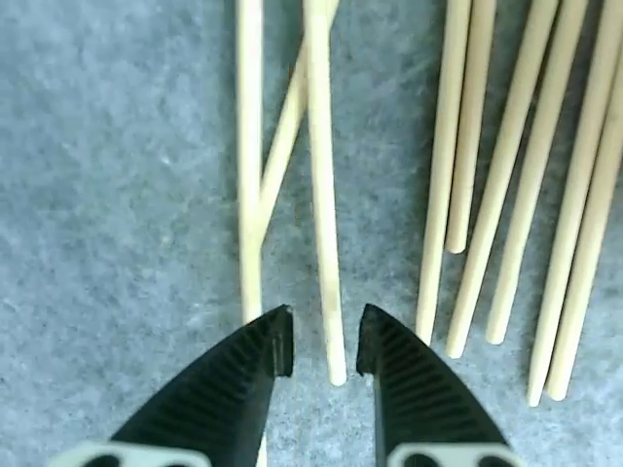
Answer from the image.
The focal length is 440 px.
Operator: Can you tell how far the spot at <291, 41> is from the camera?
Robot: About 11.5 cm.
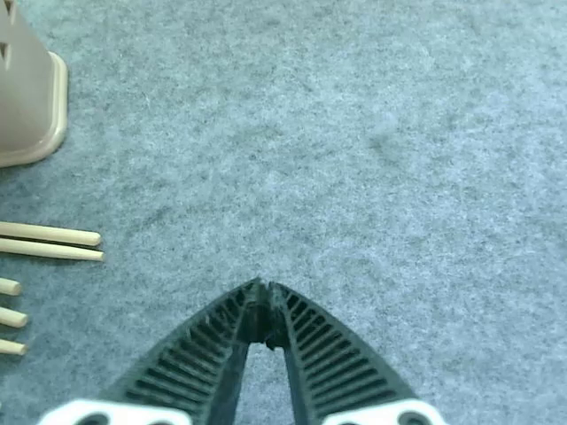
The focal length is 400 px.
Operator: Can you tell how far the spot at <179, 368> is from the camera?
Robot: About 8.7 cm.
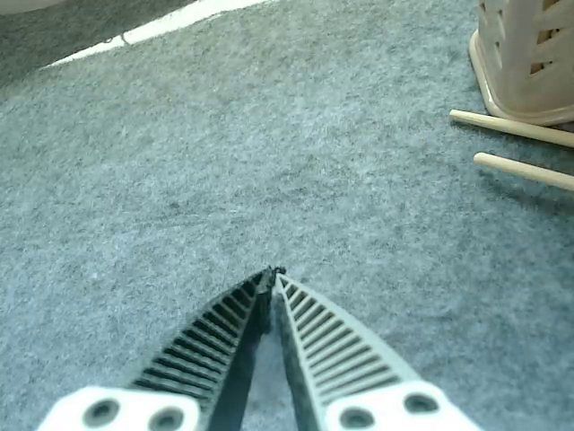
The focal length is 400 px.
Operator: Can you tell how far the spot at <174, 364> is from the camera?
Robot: About 8.5 cm.
